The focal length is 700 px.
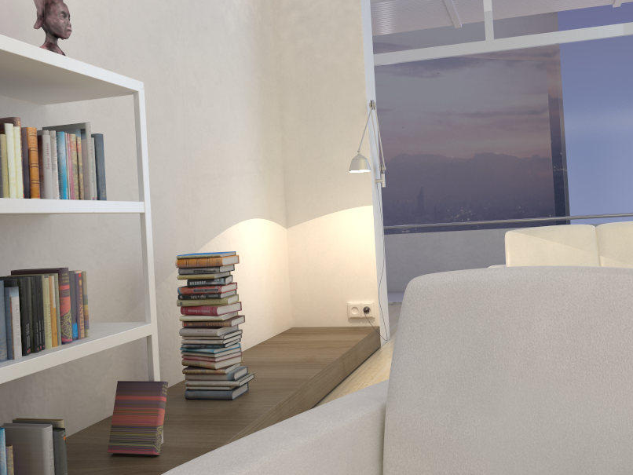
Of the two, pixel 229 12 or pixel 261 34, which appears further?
pixel 261 34

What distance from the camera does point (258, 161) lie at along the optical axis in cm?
503

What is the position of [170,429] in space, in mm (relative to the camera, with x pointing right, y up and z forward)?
(-599, -787, 2898)

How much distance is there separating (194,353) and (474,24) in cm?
1213

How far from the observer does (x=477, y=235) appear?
8.70m

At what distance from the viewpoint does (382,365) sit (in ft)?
15.4

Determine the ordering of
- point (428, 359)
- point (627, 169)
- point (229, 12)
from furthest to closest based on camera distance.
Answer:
point (627, 169)
point (229, 12)
point (428, 359)

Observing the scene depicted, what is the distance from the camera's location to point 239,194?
4.67 m

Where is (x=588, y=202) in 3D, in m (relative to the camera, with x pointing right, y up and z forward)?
(2.87, 0.37, 7.28)

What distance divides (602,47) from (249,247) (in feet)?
15.4

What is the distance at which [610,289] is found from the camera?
1.28m

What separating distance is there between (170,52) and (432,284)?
2.80 meters

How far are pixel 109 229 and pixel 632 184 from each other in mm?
5790

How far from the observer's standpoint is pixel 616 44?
7134mm

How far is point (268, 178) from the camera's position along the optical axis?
5.21 meters

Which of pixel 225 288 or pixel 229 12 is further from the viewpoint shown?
pixel 229 12

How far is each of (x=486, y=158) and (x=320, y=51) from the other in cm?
868

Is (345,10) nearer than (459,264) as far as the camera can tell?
Yes

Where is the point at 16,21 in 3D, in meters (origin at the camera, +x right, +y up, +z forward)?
(-1.16, 0.84, 2.70)

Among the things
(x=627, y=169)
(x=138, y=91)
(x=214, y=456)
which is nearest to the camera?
(x=214, y=456)

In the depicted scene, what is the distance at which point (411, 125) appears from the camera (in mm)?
12776

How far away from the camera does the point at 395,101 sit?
1265cm

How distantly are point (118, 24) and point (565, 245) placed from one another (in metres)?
3.36
